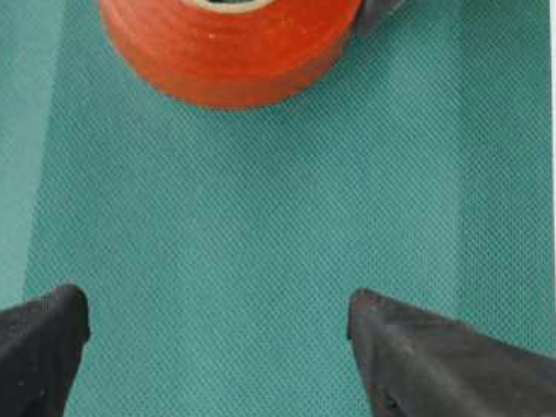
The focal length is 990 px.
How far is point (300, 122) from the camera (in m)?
0.270
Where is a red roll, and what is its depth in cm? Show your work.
Location: (256, 52)
Endpoints: (100, 4), (359, 4)
Apparent span = 359 − 100 = 259 px
True span ≈ 6.5 cm
Distance from the camera = focal length × true span ÷ apparent span = 990 × 6.5 ÷ 259 = 24.8 cm
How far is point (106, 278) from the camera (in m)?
0.258
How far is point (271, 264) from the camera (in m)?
0.260
